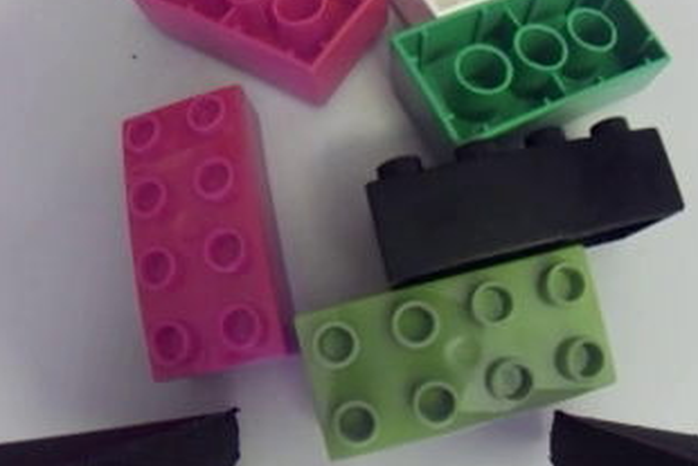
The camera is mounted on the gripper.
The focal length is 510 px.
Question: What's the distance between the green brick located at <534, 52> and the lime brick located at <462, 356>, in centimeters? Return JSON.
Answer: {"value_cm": 7.4}

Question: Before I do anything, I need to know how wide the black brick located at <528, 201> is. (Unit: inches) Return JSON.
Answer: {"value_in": 0.9}

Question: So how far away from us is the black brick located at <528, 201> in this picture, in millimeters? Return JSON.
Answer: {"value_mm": 94}

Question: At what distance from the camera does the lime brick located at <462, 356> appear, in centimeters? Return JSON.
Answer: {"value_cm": 10.1}

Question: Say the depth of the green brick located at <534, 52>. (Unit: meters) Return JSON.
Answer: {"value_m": 0.112}

